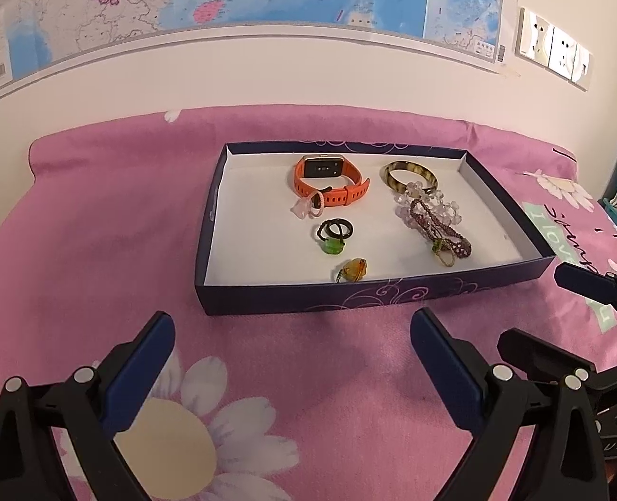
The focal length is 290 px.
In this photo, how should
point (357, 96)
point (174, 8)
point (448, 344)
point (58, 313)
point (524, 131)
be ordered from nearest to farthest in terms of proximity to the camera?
point (448, 344) < point (58, 313) < point (174, 8) < point (357, 96) < point (524, 131)

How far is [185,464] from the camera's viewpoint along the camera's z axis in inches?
4.39

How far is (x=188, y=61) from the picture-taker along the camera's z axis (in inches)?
11.30

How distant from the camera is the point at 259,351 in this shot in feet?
0.55

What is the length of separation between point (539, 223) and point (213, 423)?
38.4 cm

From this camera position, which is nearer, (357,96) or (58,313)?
(58,313)

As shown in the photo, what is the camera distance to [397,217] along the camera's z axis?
0.26 m

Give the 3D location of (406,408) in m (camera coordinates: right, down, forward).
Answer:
(0.058, 0.092, 0.145)

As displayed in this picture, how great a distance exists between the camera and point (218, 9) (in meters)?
0.25

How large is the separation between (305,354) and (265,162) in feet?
0.68

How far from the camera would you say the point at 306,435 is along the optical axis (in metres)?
0.13

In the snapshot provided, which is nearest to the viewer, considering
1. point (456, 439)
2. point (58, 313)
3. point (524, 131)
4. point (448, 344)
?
point (448, 344)

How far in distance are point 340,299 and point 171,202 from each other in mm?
189

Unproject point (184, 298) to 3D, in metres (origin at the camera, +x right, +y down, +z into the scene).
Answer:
(-0.084, 0.034, 0.186)

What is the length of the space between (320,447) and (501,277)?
7.07 inches

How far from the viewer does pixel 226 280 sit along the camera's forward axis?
0.20m

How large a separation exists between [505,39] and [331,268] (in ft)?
1.45

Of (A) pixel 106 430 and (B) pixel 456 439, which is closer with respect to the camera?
(A) pixel 106 430

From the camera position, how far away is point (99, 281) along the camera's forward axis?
185 mm

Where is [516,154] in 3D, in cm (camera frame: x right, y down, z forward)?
(37.3, -16.1, 40.2)

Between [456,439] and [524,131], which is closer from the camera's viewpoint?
[456,439]

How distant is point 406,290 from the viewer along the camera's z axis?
0.18m

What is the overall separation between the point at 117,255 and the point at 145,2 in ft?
1.01
